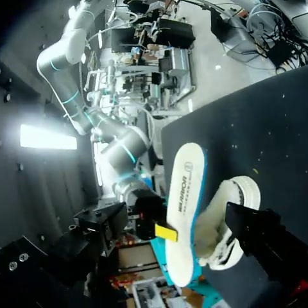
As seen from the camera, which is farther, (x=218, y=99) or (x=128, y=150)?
(x=128, y=150)

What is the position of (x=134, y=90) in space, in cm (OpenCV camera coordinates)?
(-61.3, -187.9, 370.3)

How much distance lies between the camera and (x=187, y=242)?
150 millimetres

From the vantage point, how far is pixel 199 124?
0.366 metres

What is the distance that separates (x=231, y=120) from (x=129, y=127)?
0.308 meters

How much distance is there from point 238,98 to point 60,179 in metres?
4.684

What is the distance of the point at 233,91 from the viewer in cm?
97.1

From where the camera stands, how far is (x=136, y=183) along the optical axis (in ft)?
1.213

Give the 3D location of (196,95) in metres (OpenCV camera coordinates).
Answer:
(0.547, -0.797, 1.667)

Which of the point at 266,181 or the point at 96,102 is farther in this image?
the point at 96,102

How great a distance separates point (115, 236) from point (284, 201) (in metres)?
0.224

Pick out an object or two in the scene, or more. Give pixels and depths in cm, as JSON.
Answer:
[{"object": "shoe", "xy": [248, 191], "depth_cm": 17.6}, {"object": "insole", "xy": [184, 212], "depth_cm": 16.6}]

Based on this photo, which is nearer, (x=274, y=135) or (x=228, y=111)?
(x=274, y=135)

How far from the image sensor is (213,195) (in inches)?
12.70

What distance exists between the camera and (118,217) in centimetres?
8.9

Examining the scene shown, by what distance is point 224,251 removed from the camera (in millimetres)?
179

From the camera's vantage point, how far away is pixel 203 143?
1.172 feet

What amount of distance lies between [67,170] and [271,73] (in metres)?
5.372
